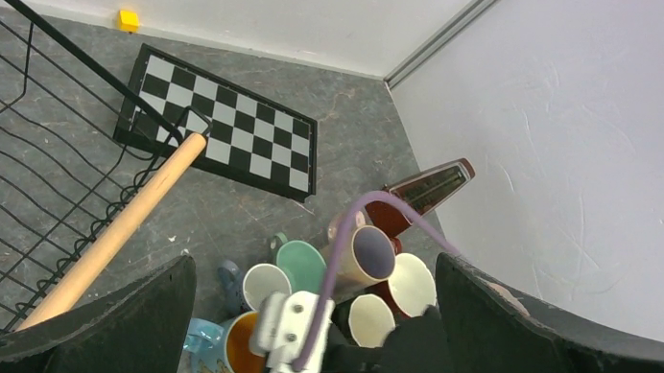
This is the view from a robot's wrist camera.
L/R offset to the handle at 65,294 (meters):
0.182 left
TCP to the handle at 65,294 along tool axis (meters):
0.064
